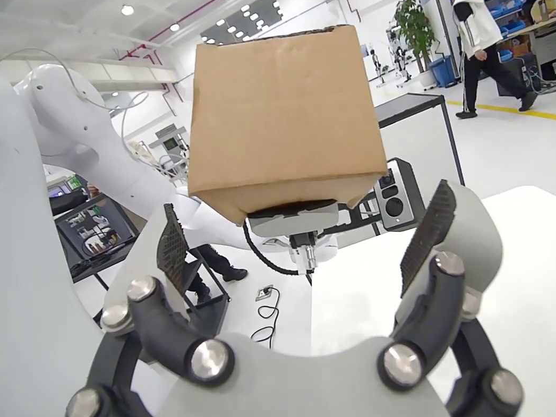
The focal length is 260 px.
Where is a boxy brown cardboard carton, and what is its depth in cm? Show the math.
Pixel: (285, 126)
Edge pixels: (192, 138), (375, 113)
Apparent span = sqrt((375 - 192)**2 + (138 - 113)**2) = 185 px
True span ~ 7.5 cm
Distance from the camera = focal length * true span / apparent span = 260 * 7.5 / 185 = 10.5 cm
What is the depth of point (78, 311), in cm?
27.7
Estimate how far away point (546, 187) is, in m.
1.52
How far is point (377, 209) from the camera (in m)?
0.26
